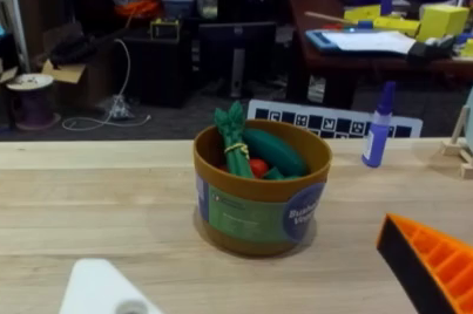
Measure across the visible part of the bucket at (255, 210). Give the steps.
Physical size ≈ 12.1 cm
Edges: (197, 188), (323, 188)
Size in the image = 323 - 197 = 126 px
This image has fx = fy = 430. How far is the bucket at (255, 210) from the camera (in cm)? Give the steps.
Depth = focal length × physical size / size in the image = 430 × 12.1 / 126 = 41.3 cm
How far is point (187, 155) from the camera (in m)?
0.64
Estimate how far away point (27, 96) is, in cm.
298.9
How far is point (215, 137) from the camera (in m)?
0.47
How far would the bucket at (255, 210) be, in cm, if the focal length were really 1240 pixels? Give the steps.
Depth = focal length × physical size / size in the image = 1240 × 12.1 / 126 = 119.1 cm
